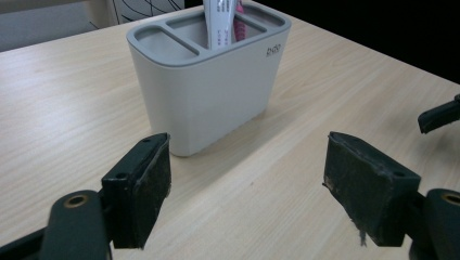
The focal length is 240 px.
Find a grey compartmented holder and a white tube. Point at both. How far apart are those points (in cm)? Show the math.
Grey compartmented holder: pixel (209, 81), depth ≈ 18.5 cm
White tube: pixel (218, 21), depth ≈ 21.7 cm
Gap in the image plane ≈ 6.3 cm
Depth gap = 21.7 − 18.5 = 3.2 cm
Distance = √(gap in the image plane² + depth gap²) = √(6.3² + 3.2²) = 7.1 cm
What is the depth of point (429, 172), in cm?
26.1
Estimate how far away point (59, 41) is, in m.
0.390
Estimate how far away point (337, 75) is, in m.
0.389
